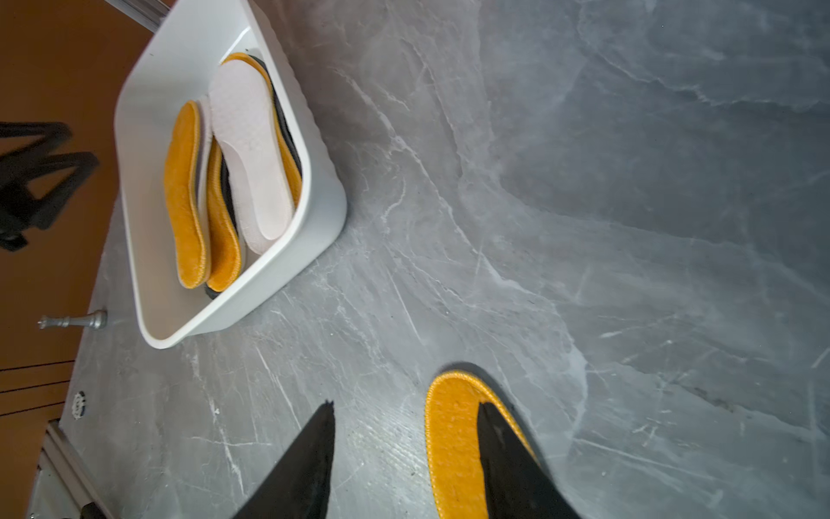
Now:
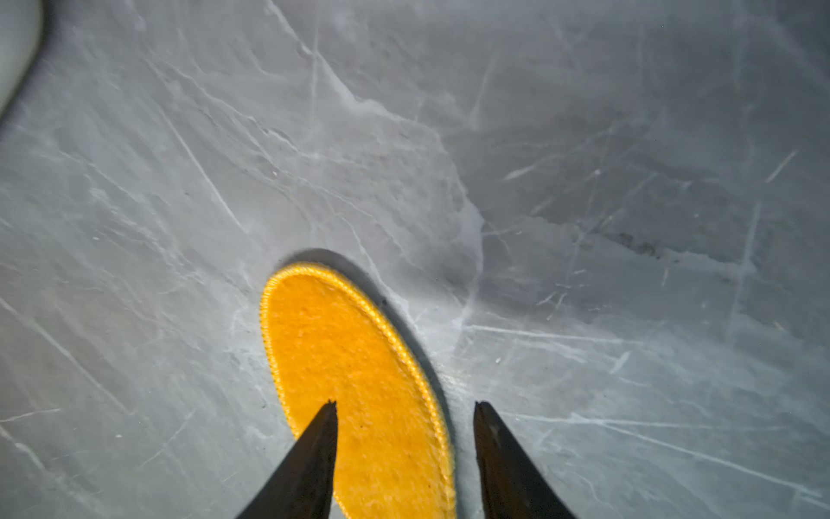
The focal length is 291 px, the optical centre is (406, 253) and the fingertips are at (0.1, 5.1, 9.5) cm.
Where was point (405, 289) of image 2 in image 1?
[528, 401]
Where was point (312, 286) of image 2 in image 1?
[465, 387]
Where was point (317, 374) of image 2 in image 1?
[460, 453]
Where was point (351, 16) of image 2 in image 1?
[502, 237]
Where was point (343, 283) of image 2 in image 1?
[485, 389]
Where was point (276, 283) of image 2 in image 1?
[440, 380]
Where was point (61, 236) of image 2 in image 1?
[312, 330]
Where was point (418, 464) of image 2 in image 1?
out of view
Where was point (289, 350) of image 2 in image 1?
[442, 430]
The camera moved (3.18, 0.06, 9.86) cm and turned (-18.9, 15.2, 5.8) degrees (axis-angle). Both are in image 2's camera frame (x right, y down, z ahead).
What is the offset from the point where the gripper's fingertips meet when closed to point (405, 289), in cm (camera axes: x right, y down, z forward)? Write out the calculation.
Same point in image 1: (528, 401)
Lens distortion: small
Without the rotation = (528, 401) rotated by (18.9, -15.2, -5.8) degrees = (445, 281)
Shift in x = 445 - 405 = 40 px
Pixels from centre = 445 - 406 = 39 px
Depth = (focal length · move right - pixels from centre · move ahead) / shift = (291 · 3.18 - 39 · 9.86) / 40 = (925.38 - 384.54) / 40 = 540.84 / 40 = 13.5 cm
Right of the camera ≈ 0.0 cm
Down from the camera ≈ 1.5 cm
From the fingertips = (right, down, depth) - fingertips = (0.0, 1.5, 13.5) - (0.1, 5.1, 9.5) = (-0.1, -3.6, 4.0) cm
Between the fingers? no
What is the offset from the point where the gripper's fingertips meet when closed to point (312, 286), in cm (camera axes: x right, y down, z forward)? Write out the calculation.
Same point in image 1: (465, 387)
Lens distortion: small
Without the rotation = (465, 387) rotated by (18.9, -15.2, -5.8) degrees = (392, 279)
Shift in x = 392 - 312 = 80 px
Pixels from centre = 392 - 406 = -14 px
Depth = (focal length · move right - pixels from centre · move ahead) / shift = (291 · 3.18 - (-14) · 9.86) / 80 = (925.38 - (-138.04)) / 80 = 1063.42 / 80 = 13.3 cm
Right of the camera = (x - centre x) · depth / focal length = (312 - 406) · 13.3 / 291 = -4.3 cm
Down from the camera = (y - centre y) · depth / focal length = (286 - 253) · 13.3 / 291 = 1.5 cm
From the fingertips = (right, down, depth) - fingertips = (-4.3, 1.5, 13.3) - (0.1, 5.1, 9.5) = (-4.4, -3.6, 3.8) cm
Between the fingers? no
